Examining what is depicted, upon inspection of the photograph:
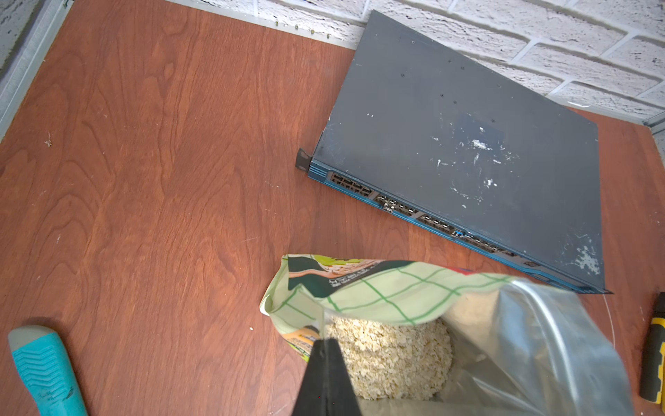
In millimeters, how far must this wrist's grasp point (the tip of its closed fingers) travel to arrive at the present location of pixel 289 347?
205

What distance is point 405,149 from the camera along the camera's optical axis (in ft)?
1.05

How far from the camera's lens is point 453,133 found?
345 mm

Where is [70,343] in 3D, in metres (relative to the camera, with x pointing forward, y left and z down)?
(0.237, 0.263, 0.123)

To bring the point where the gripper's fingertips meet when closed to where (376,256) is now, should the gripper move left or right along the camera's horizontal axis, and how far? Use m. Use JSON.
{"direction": "right", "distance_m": 0.066}

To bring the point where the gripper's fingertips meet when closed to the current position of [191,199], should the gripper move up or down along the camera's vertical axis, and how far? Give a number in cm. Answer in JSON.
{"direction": "up", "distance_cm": 6.9}

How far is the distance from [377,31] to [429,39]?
93mm

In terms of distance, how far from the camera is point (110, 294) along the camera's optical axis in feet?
0.83

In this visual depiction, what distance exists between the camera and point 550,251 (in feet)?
1.05

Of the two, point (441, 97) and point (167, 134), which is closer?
point (167, 134)

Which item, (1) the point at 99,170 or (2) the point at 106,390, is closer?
(2) the point at 106,390

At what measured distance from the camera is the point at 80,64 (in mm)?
315

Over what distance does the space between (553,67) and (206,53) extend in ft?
2.03

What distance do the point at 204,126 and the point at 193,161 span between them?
0.05 meters

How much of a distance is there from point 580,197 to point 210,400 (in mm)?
561

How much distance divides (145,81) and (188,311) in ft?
0.98

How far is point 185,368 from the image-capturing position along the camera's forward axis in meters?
0.25

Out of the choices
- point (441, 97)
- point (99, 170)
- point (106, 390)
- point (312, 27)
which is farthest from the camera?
point (312, 27)

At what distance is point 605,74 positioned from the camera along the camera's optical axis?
43.8 centimetres

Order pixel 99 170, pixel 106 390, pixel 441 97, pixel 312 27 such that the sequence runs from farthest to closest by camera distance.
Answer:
pixel 312 27, pixel 441 97, pixel 99 170, pixel 106 390

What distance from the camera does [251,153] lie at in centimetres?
32.5

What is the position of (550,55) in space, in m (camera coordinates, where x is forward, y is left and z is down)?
(0.423, -0.404, -0.269)

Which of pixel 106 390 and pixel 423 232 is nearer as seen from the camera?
pixel 106 390

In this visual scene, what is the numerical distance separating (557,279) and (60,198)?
645 millimetres

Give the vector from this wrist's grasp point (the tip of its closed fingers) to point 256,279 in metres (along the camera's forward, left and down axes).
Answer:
(0.189, 0.086, 0.024)

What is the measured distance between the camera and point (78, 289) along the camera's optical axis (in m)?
0.25

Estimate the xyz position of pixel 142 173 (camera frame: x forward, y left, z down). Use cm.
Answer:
(29.2, 23.2, -4.8)
